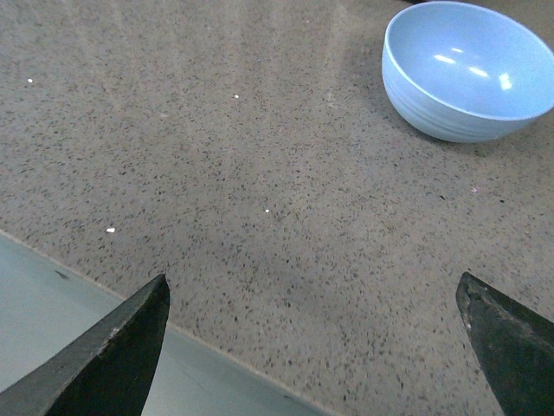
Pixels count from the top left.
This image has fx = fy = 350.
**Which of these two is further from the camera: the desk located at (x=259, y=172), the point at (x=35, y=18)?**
the point at (x=35, y=18)

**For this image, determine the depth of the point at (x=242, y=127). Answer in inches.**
~11.1 inches

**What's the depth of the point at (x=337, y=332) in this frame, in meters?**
~0.206 meters

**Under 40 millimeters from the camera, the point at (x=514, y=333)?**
no

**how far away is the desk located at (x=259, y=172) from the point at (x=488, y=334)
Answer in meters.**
~0.196 meters

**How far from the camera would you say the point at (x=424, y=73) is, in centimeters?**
~32.6 centimeters

